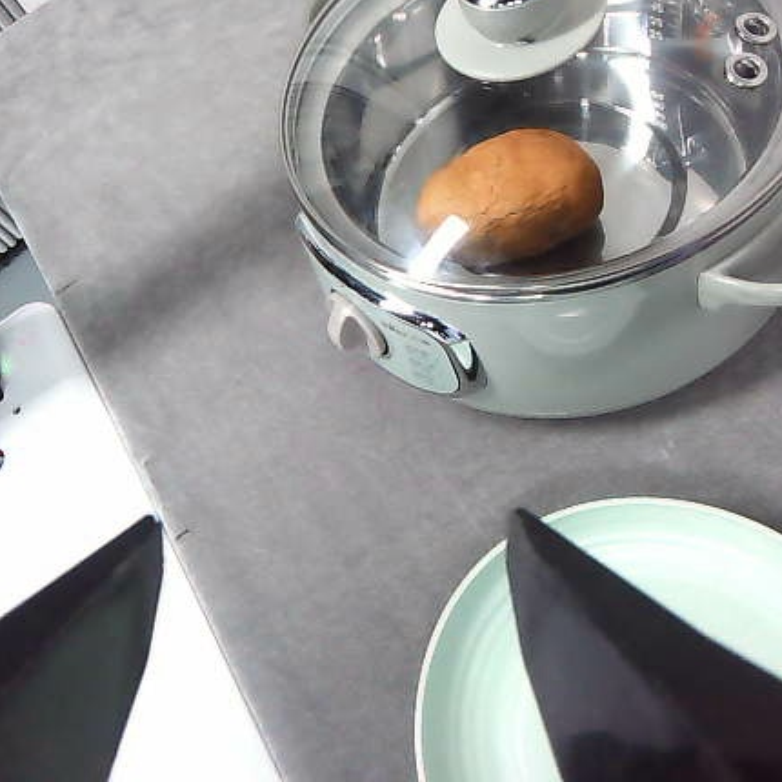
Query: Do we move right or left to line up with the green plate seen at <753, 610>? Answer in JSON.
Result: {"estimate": "right"}
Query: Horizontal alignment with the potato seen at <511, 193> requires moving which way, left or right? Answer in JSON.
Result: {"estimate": "right"}
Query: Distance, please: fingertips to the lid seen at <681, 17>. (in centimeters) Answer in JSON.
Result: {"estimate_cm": 36.9}
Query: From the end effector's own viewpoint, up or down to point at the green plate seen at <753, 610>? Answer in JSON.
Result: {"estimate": "down"}
